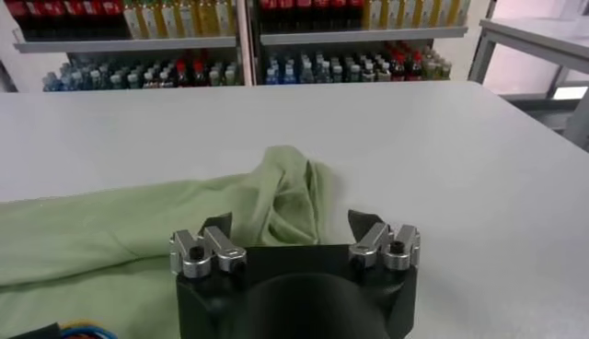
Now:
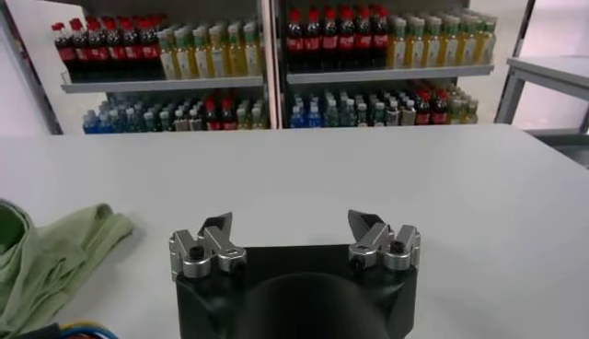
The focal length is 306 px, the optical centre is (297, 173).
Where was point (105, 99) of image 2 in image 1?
[66, 60]
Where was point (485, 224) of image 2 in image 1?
[438, 170]
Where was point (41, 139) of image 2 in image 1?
out of view
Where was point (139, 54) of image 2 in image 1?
[99, 10]
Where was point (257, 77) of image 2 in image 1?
[229, 38]
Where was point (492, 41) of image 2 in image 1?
[467, 2]
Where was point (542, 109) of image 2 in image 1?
[514, 74]
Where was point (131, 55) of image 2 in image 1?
[90, 11]
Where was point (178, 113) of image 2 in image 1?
[147, 76]
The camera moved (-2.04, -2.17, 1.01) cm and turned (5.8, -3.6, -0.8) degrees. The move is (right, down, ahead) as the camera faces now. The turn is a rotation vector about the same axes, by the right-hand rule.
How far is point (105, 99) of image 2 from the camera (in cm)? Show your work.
In image 1: (66, 60)
Lens distortion: small
With the camera's turn undone = (66, 60) rotated by (-5.8, 3.6, 0.8) degrees = (103, 95)
Shift in y = 95 − 99 = -4 px, too small to triangulate
Depth by eye ≈ 166.2 cm
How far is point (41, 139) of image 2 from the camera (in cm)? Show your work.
In image 1: out of view, so can't triangulate
Depth by eye ≈ 57.2 cm
